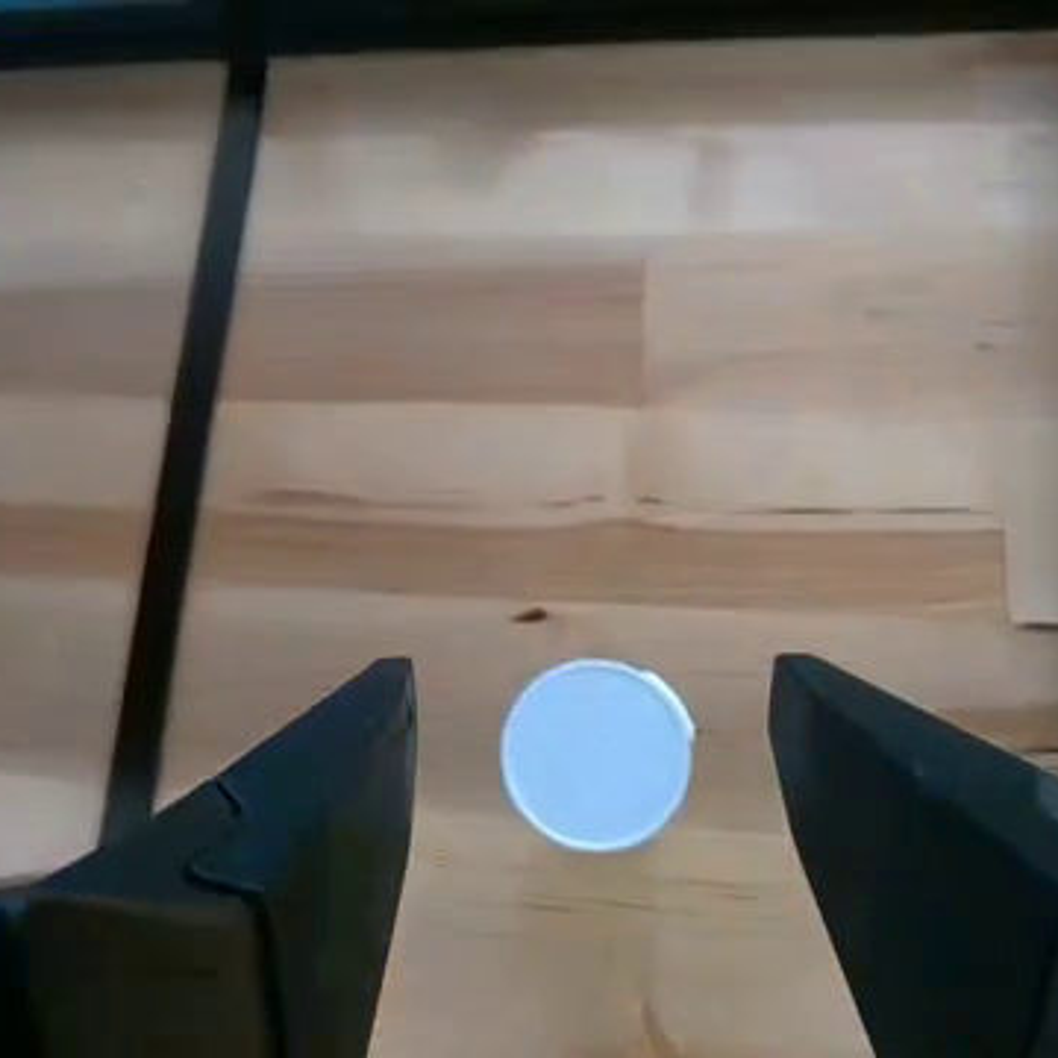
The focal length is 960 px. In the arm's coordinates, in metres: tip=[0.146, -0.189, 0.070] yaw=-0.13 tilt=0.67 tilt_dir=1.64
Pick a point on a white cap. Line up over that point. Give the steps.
White cap: pixel (627, 768)
Spot straight below the gripper: (622, 714)
Error right in the image ~ 0.001 m
Error up in the image ~ -0.007 m
Image right, in the arm's axes = (cos(yaw), sin(yaw)) = (cos(-0.13), sin(-0.13)) = (0.992, -0.130)
Image up, in the arm's axes = (-sin(yaw), cos(yaw)) = (0.130, 0.992)
Move = error right * image right + error up * image up = 0.001 * (0.992, -0.130) + (-0.007) * (0.130, 0.992) = (0.000, -0.007) m
Target = tip + move = (0.146, -0.189) + (0.000, -0.007) = (0.146, -0.196) m
Distance to move = sqrt(0.000**2 + (-0.007)**2) = 0.007 m
Already lined up (within 0.02 m)? 0.007 < 0.02, so yes
